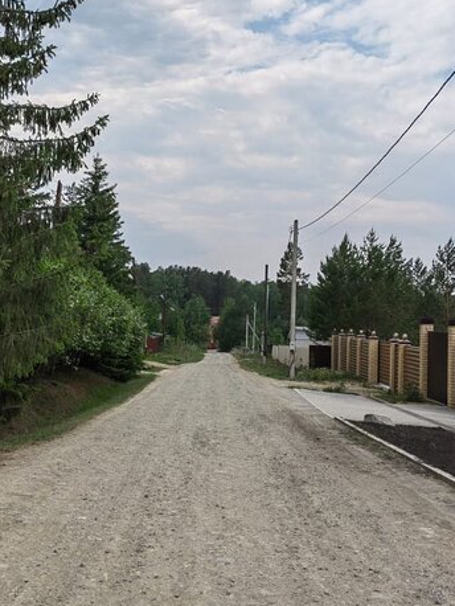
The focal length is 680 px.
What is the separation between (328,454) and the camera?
9460 mm

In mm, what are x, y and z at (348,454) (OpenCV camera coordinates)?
(1672, 2090, 9522)

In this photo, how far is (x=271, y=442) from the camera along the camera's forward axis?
10400 mm

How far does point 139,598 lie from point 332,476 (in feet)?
13.8

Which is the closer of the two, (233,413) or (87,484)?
(87,484)

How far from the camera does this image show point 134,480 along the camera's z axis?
24.1ft

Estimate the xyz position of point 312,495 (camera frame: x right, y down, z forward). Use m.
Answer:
(0.85, 1.91, 6.87)

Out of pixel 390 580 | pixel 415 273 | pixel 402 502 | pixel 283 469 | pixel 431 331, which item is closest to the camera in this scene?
pixel 390 580

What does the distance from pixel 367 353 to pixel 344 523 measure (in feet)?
77.4

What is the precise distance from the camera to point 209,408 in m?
15.6

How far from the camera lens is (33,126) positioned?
377 inches

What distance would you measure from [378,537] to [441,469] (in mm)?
3165

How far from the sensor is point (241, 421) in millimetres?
13113

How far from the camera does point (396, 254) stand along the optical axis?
158 ft

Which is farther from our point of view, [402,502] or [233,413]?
[233,413]

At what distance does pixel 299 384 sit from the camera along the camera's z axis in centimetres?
2772

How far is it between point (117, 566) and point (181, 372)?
31.9 metres

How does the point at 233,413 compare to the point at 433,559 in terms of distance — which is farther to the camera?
the point at 233,413

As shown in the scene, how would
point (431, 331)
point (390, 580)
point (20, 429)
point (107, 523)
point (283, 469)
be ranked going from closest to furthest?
1. point (390, 580)
2. point (107, 523)
3. point (283, 469)
4. point (20, 429)
5. point (431, 331)

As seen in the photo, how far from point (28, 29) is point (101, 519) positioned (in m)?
7.16

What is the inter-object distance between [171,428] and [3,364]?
3.61 m

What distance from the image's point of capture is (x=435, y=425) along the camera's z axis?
13.8m

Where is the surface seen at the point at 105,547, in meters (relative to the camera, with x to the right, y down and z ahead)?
(-0.89, 1.77, 5.00)
